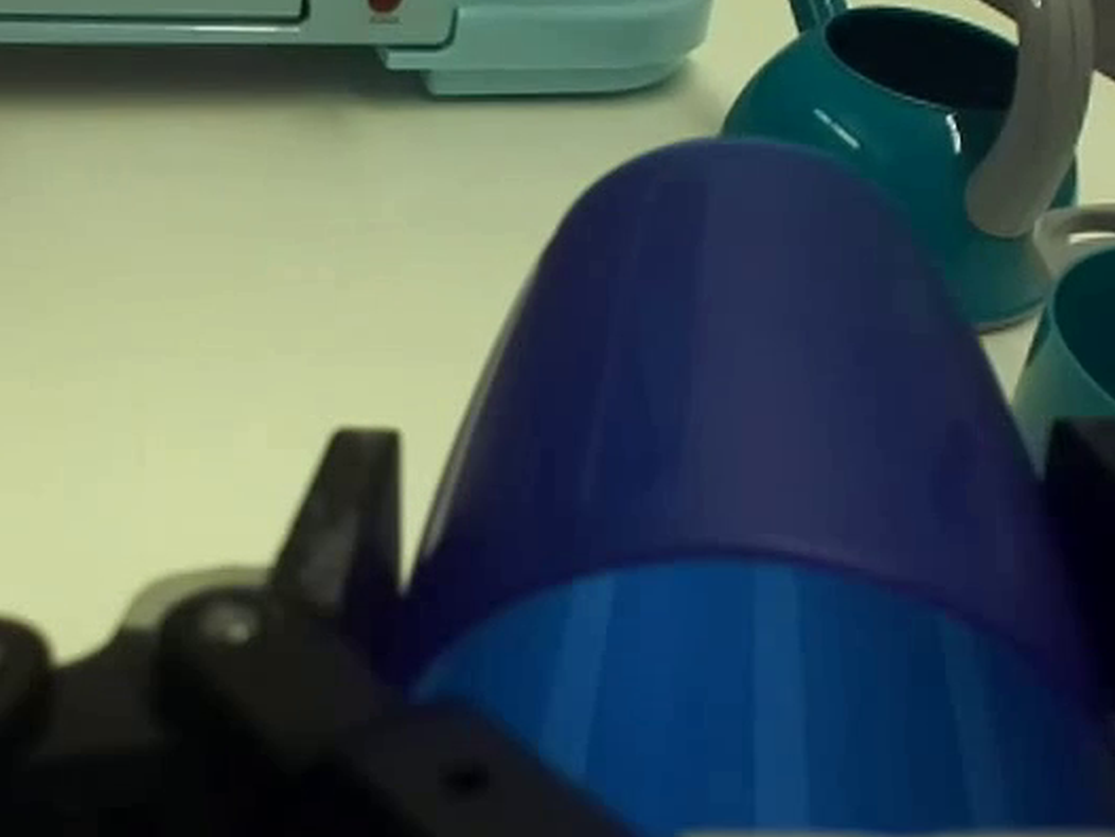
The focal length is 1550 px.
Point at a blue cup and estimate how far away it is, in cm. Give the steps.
Location: (742, 361)
Edge pixels: (439, 489), (1034, 486)
Apparent size = √((1034 - 439)² + (489 - 486)²) = 595 px
Real size ≈ 5.7 cm
Distance from the camera = focal length × real size / apparent size = 1550 × 5.7 / 595 = 14.8 cm
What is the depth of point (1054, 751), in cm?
12.2
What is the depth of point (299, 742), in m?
0.099
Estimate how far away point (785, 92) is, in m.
0.466
